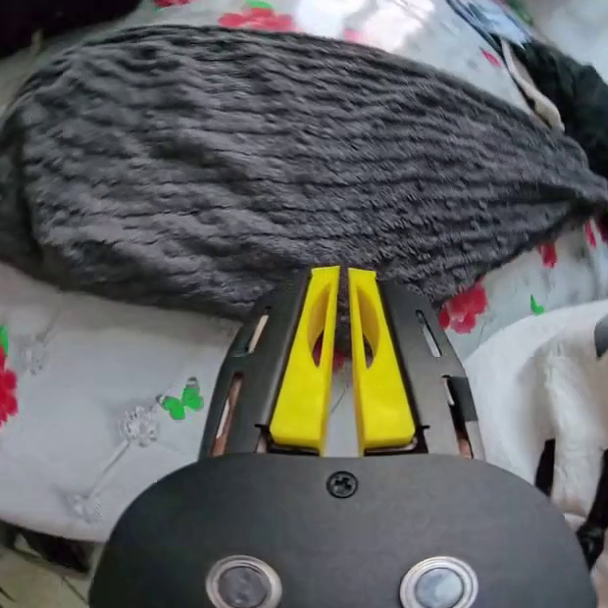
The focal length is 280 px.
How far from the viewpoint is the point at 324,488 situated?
0.050 metres

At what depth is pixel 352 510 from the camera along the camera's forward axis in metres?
0.046

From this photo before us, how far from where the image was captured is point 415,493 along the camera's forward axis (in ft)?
0.151

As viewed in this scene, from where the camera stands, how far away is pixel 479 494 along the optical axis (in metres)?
0.043

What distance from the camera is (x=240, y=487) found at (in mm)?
51

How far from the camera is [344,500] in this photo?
0.047 metres

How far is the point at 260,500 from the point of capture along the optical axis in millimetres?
49

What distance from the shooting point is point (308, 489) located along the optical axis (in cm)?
5.0
